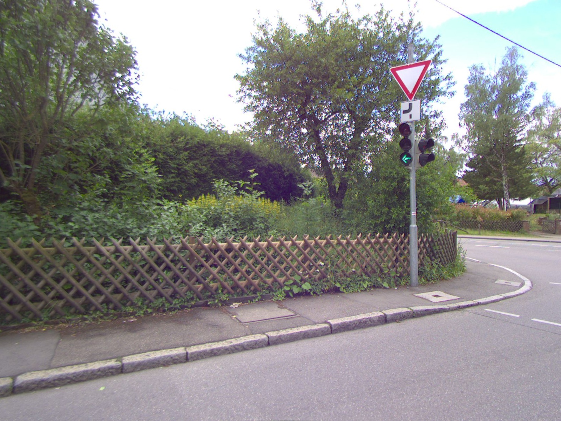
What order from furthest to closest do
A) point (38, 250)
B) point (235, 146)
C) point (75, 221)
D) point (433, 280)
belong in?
point (235, 146)
point (433, 280)
point (75, 221)
point (38, 250)

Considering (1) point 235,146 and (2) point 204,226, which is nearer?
(2) point 204,226

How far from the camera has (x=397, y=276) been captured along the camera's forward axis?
284 inches

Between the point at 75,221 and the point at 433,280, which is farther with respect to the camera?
the point at 433,280

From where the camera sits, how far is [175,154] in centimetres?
910

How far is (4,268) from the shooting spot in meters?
4.67

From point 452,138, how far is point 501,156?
16.5 feet

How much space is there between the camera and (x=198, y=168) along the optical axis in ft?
31.7

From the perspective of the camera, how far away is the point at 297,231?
22.5 feet

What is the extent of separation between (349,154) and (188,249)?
20.1 ft

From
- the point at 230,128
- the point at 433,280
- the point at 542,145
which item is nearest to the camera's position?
the point at 433,280

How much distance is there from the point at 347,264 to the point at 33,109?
18.6ft

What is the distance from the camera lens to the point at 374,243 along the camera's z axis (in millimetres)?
7024

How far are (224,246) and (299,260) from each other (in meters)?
1.36

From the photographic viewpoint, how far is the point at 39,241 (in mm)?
4812

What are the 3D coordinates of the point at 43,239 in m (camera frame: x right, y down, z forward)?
(-3.42, 0.40, 5.09)

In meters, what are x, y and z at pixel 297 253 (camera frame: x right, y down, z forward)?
(0.33, 0.82, 6.91)

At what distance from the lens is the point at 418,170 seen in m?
8.17

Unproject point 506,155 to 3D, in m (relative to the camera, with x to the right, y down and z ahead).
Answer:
(24.02, -5.55, 35.96)

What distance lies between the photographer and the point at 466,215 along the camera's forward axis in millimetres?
29291

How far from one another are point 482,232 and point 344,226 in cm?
2191

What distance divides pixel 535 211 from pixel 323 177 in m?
36.5

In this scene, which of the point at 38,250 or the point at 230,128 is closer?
the point at 38,250
